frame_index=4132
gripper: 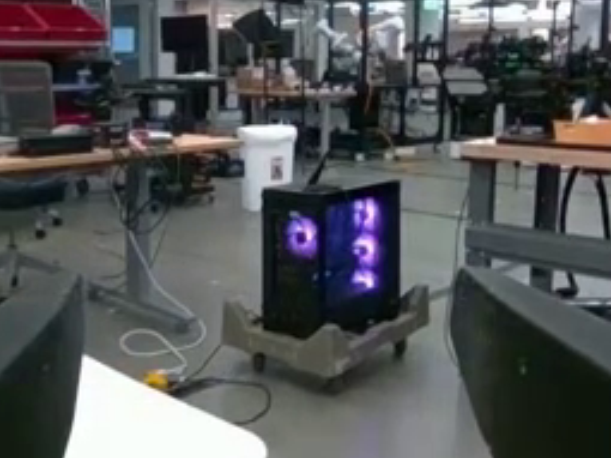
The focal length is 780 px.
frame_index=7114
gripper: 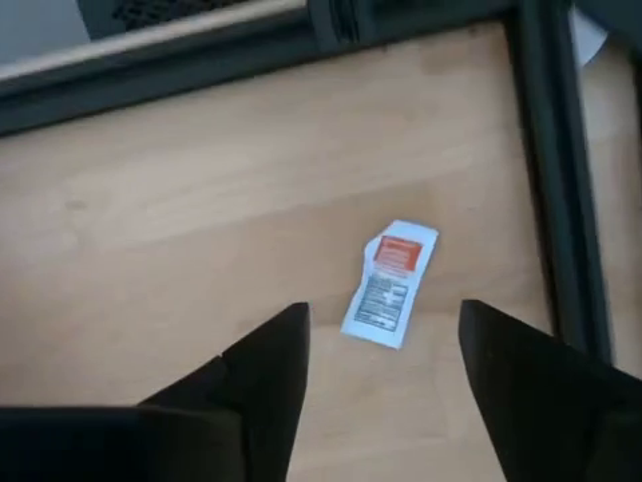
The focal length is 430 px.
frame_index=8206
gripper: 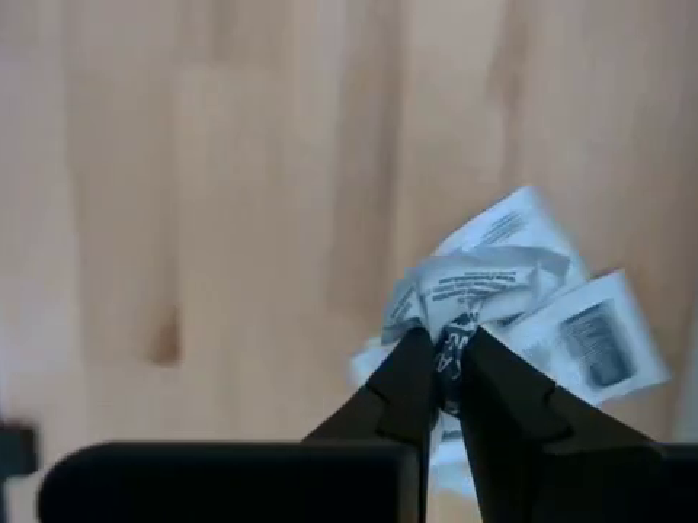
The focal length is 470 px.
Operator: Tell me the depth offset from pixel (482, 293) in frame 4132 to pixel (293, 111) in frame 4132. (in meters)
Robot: Around 4.85m.
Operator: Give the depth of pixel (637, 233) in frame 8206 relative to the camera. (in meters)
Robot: Around 0.18m.
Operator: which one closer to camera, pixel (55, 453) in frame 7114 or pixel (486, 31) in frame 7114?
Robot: Pixel (55, 453) in frame 7114.
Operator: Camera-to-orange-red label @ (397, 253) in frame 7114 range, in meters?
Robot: Around 0.21m.
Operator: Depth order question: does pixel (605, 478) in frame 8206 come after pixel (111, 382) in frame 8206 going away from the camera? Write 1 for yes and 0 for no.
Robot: 0
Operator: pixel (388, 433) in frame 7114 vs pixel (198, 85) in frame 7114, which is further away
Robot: Pixel (388, 433) in frame 7114.
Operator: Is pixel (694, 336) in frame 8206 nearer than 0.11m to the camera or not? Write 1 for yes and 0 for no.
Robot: 0
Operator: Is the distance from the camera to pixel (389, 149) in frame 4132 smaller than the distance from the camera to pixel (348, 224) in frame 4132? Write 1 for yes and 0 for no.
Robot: 0
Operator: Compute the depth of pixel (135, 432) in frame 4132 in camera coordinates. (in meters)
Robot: Around 0.45m.
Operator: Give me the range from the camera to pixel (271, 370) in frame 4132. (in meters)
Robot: Around 2.59m.
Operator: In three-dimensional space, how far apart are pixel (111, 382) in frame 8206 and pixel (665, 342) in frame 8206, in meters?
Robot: Around 0.24m.
